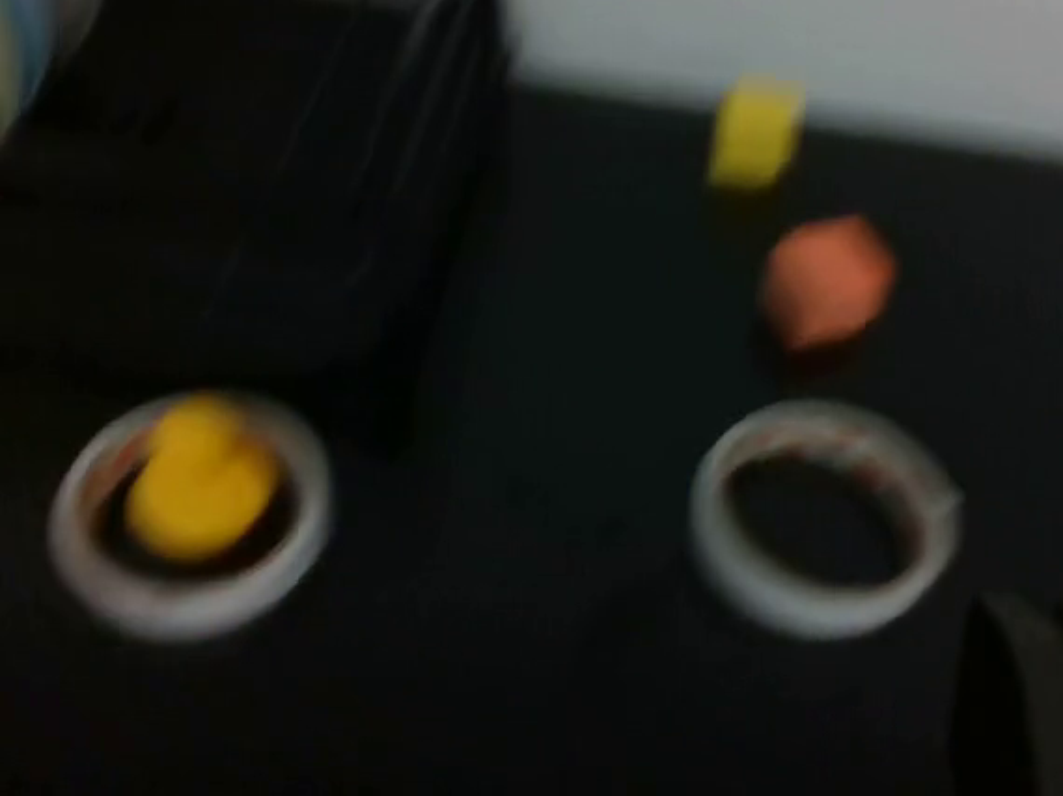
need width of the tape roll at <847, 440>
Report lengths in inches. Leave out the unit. 3.7
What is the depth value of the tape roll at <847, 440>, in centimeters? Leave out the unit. 46.5
